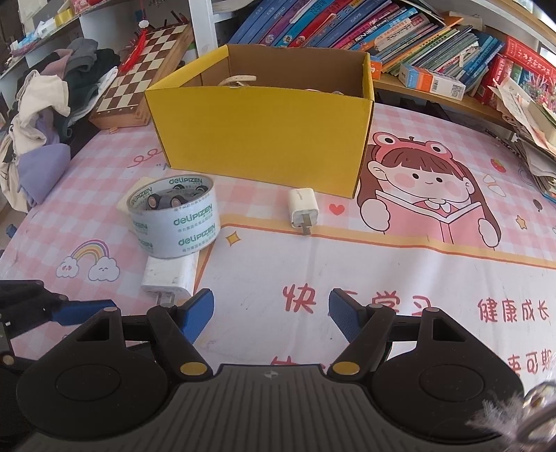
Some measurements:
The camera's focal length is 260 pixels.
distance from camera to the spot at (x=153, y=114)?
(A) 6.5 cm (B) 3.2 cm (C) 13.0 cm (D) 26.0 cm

D

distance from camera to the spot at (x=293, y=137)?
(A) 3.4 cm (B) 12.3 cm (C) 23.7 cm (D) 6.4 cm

C

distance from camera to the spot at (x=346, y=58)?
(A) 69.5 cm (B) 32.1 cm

B

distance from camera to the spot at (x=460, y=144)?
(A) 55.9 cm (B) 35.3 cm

B

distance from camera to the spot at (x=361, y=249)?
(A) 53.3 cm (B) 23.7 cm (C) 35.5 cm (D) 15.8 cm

B

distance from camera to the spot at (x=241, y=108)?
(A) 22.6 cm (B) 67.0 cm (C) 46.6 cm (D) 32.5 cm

A

